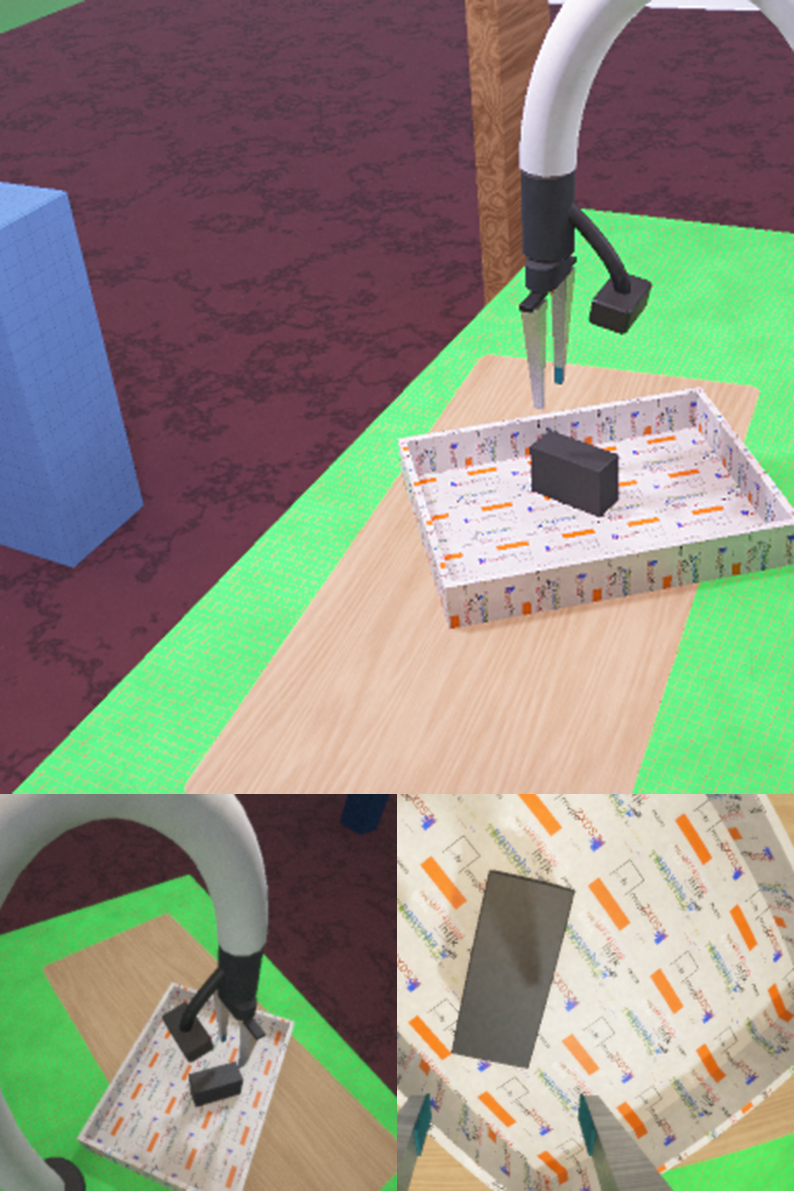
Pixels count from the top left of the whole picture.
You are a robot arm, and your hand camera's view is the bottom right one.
The box at (511, 969) lies at roughly 14.1 cm from the camera.
The real-world distance between the surface at (664, 956) and the box at (511, 969) is approximately 9.8 cm.
In camera coordinates, the surface at (664, 956) has a depth of 21.0 cm.
The estimated depth of the surface at (533, 908) from the camera is 13.6 cm.
From where the picture was taken, the surface at (451, 1118) is about 18.7 cm away.
In camera coordinates, the surface at (478, 1092) has a depth of 21.1 cm.
